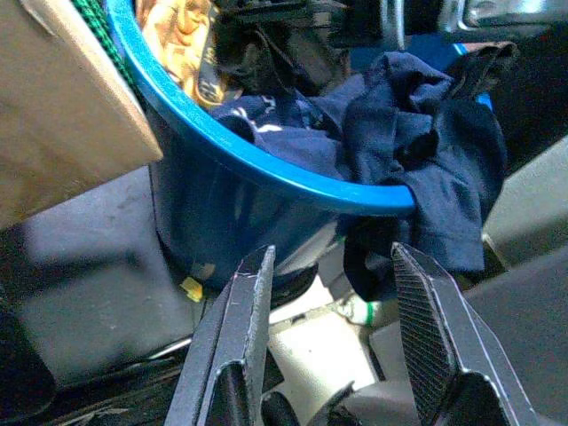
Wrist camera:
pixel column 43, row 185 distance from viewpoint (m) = 0.179
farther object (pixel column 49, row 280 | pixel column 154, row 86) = pixel column 49, row 280
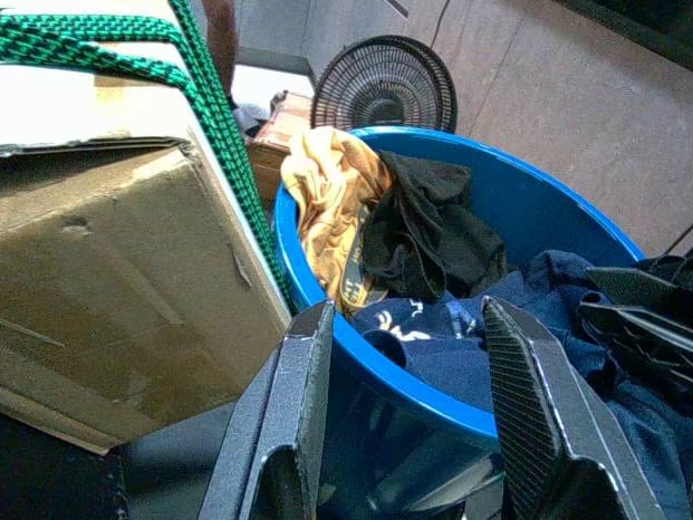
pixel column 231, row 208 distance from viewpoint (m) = 0.175
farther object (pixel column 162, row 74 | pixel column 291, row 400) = pixel column 162, row 74
